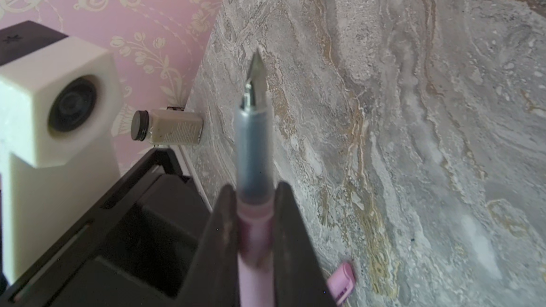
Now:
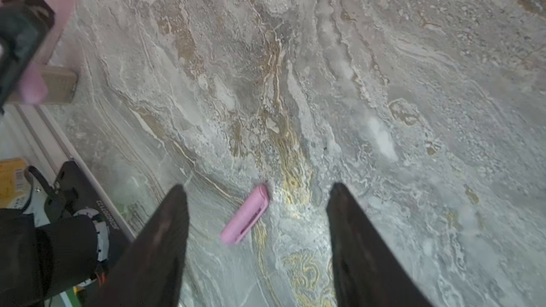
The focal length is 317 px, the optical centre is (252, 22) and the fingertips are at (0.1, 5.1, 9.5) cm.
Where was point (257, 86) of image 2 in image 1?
[341, 155]
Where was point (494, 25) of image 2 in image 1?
out of view
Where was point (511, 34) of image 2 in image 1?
out of view
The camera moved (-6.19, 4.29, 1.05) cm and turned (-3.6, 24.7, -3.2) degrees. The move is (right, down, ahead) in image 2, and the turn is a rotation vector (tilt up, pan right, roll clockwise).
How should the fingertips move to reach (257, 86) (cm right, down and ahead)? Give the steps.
In image 1: (341, 155)
Lens distortion: small
Without the rotation = (341, 155) rotated by (3.6, -24.7, 3.2) degrees = (195, 130)
Parallax in x = 195 - 257 = -62 px
Pixels from centre = 195 - 252 = -57 px
Depth = (focal length × move right - pixels from centre × move ahead) / parallax = (317 × (-6.19) - (-57) × 1.05) / (-62) = (-1962.23 - (-59.85)) / (-62) = -1902.38 / (-62) = 30.7 cm
Right of the camera ≈ 0.4 cm
Down from the camera ≈ 5.8 cm
Offset = (right, down, depth) - fingertips = (0.4, 5.8, 30.7) - (0.1, 5.1, 9.5) = (0.3, 0.7, 21.2) cm
Would the fingertips close on that exact spot? no
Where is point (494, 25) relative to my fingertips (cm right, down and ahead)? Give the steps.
In image 1: out of view, so can't triangulate
Estimated depth ≈ 23.0 cm
Right of the camera = (x - centre x) × depth / focal length = (494 - 252) × 23.0 / 317 = 17.6 cm
Down from the camera = (y - centre y) × depth / focal length = (25 - 22) × 23.0 / 317 = 0.2 cm
Offset = (right, down, depth) - fingertips = (17.6, 0.2, 23.0) - (0.1, 5.1, 9.5) = (17.5, -4.9, 13.5) cm
Would the fingertips close on that exact spot? no
